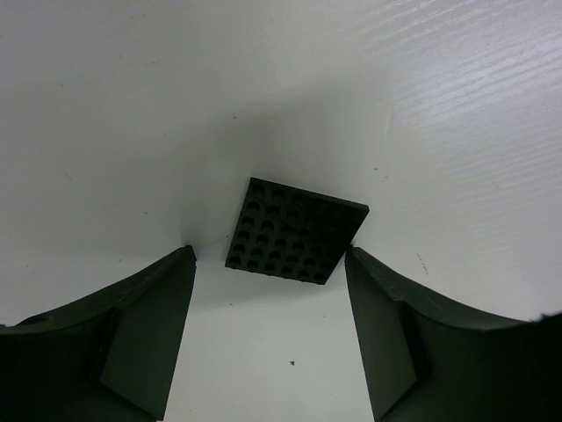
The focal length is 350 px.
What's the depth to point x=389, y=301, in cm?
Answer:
9 cm.
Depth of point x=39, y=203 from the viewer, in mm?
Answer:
129 mm.
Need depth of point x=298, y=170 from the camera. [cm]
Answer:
12 cm.
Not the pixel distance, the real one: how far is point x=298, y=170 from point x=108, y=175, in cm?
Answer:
7 cm.
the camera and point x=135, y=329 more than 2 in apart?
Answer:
Yes.
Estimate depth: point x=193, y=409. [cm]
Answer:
25 cm.
